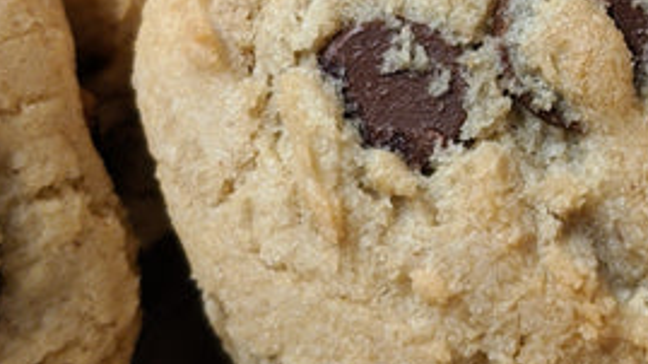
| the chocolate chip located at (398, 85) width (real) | 1.1 cm. |
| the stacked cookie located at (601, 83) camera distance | 15.0 cm. |
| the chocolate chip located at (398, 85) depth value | 15.1 cm. |
